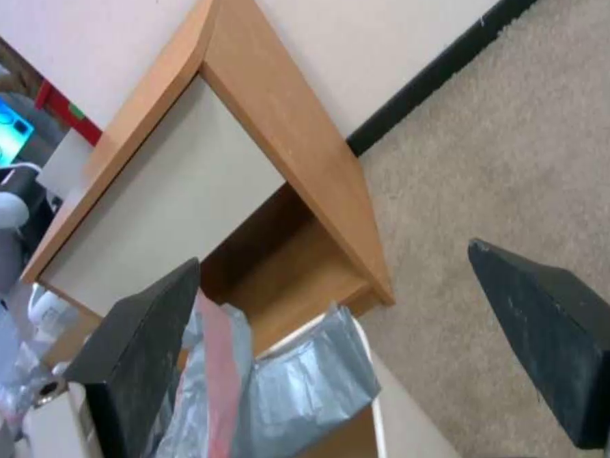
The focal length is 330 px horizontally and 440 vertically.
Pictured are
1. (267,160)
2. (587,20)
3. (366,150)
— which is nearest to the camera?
(267,160)

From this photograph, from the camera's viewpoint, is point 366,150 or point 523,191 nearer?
point 523,191

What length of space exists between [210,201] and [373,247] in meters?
0.316

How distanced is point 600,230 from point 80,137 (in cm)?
127.3

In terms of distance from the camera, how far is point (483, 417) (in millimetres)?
449

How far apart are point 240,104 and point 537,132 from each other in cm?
51.9

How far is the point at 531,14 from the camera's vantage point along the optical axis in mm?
706

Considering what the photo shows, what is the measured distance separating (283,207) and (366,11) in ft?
1.283

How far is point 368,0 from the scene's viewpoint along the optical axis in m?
0.718

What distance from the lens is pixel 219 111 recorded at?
409 millimetres

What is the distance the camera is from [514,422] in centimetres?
42.4

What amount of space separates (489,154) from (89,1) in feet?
2.674

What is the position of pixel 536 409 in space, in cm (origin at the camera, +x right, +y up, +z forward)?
(29.4, -17.2, 41.5)

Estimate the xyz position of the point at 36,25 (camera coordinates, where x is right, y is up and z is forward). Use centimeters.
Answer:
(-54.5, 31.0, 67.1)

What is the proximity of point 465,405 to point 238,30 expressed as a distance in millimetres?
537

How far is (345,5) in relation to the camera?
0.717m

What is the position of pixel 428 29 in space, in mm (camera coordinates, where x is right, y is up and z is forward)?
(288, 350, 765)

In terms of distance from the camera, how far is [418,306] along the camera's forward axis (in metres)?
0.580

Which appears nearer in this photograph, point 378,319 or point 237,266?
point 378,319

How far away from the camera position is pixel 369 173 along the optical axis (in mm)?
813

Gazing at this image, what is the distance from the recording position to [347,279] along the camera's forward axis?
2.044 ft

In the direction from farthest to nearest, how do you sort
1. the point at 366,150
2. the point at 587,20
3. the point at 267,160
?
1. the point at 366,150
2. the point at 587,20
3. the point at 267,160

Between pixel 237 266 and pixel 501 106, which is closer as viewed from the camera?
pixel 501 106
